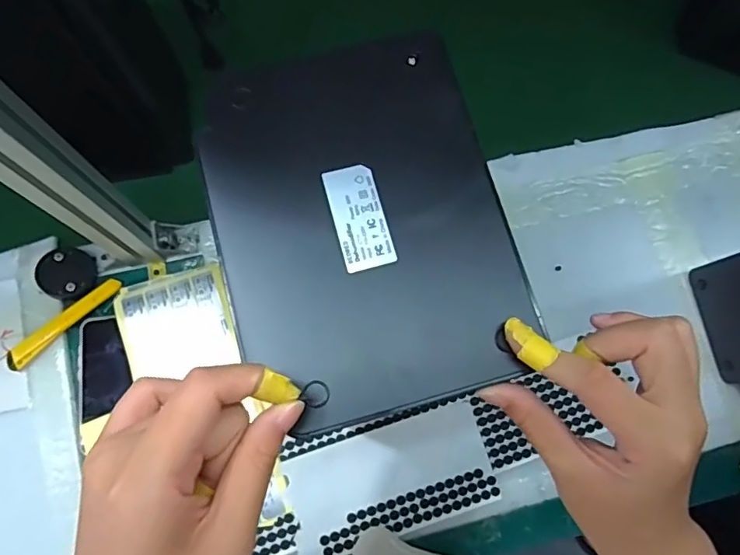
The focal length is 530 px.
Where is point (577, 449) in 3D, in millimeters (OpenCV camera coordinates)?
(95, 79, 244)

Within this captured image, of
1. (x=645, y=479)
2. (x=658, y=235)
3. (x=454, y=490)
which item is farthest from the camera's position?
(x=658, y=235)

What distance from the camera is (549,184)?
2.105 ft

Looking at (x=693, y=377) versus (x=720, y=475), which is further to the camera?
(x=720, y=475)

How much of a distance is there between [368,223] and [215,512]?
144 mm

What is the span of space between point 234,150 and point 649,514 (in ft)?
0.864

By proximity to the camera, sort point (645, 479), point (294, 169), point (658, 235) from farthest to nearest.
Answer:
point (658, 235) → point (294, 169) → point (645, 479)

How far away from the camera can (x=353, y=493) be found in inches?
21.96

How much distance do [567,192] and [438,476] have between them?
0.366 meters

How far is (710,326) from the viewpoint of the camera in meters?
0.595

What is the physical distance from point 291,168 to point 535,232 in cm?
43.3

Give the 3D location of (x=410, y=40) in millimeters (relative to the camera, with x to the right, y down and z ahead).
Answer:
(22, -129, 289)

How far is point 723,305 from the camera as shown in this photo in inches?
22.47

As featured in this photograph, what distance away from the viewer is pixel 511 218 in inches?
24.97

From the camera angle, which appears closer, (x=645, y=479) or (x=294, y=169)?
(x=645, y=479)

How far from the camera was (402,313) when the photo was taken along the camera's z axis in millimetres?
254

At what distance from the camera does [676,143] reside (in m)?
0.652

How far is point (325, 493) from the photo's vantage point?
55.6 cm

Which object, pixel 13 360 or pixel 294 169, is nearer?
pixel 294 169

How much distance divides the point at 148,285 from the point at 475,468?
0.414 meters

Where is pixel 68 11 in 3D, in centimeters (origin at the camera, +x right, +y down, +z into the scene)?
(-24.7, -21.8, 43.4)

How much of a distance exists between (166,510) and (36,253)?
0.549 m

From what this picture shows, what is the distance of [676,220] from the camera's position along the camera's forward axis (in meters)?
0.640
